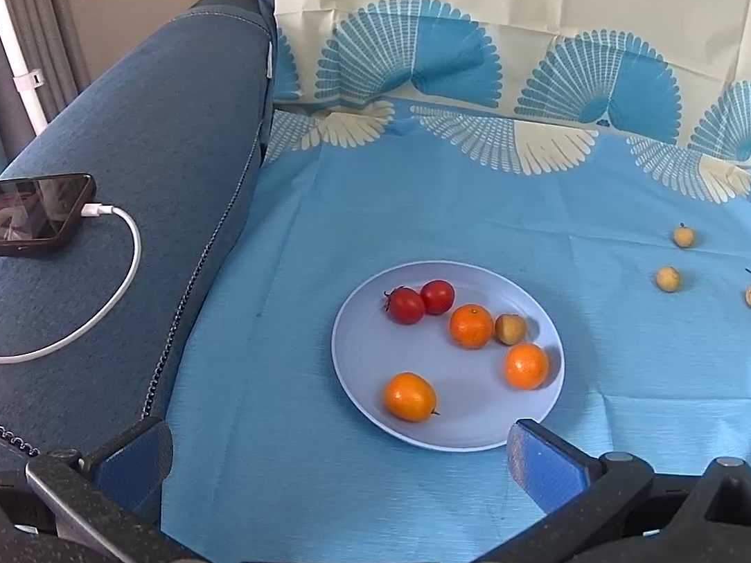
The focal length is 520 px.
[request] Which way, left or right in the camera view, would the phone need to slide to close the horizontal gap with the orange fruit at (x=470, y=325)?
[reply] right
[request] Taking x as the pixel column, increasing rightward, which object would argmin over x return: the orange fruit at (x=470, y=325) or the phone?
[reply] the phone
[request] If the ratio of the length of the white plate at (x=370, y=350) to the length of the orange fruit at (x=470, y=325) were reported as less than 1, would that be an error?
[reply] yes
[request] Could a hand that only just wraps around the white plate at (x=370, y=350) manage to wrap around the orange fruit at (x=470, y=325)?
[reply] yes
